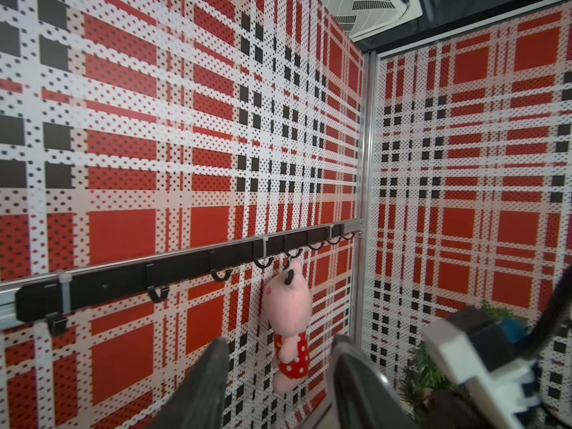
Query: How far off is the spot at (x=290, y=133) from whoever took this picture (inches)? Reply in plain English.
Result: The depth of the spot at (x=290, y=133) is 19.4 inches.
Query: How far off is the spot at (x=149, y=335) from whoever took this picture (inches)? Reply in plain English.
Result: The depth of the spot at (x=149, y=335) is 12.3 inches.
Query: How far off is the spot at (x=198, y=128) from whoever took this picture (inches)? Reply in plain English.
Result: The depth of the spot at (x=198, y=128) is 13.0 inches.
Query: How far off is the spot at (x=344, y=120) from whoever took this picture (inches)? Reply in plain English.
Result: The depth of the spot at (x=344, y=120) is 26.8 inches.
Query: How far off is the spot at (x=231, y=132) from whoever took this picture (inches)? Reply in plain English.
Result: The depth of the spot at (x=231, y=132) is 14.7 inches.
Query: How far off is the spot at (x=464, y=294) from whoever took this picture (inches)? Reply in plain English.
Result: The depth of the spot at (x=464, y=294) is 26.1 inches.
